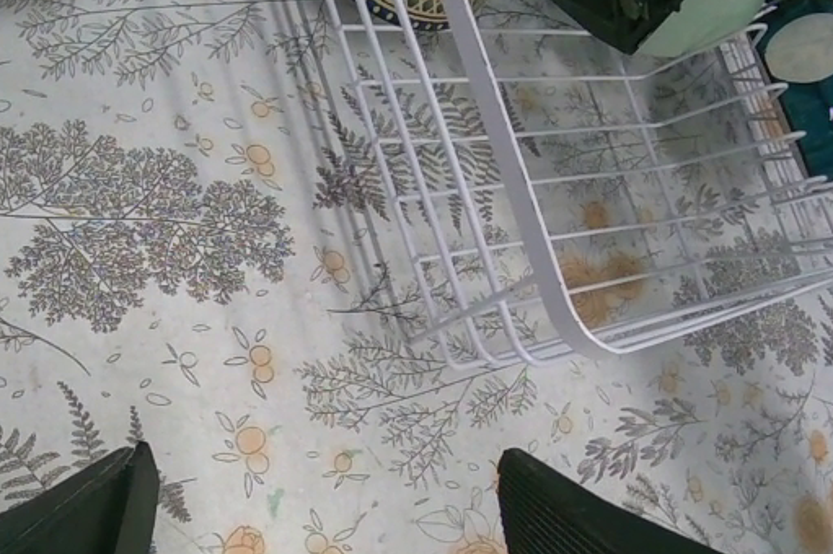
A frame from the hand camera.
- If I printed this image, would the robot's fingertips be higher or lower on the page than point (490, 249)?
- Lower.
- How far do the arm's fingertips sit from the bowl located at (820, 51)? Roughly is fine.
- 41cm.
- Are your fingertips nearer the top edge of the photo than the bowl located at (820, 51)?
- No.
